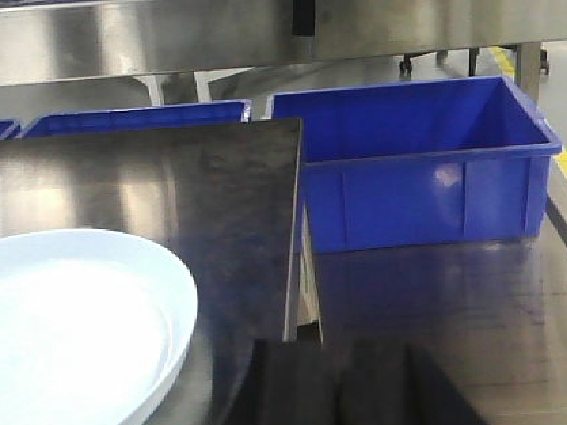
Question: please estimate depth for the surface at column 242, row 226
(1) 409 mm (2) 284 mm (3) 851 mm (4) 590 mm
Answer: 1

Question: please estimate depth for the surface at column 214, row 26
(1) 940 mm (2) 517 mm (3) 285 mm
Answer: 2

Question: please estimate depth for the surface at column 338, row 170
(1) 1834 mm (2) 1061 mm
Answer: 2

Question: please estimate depth for the surface at column 476, row 159
(1) 637 mm (2) 1029 mm (3) 394 mm
Answer: 2

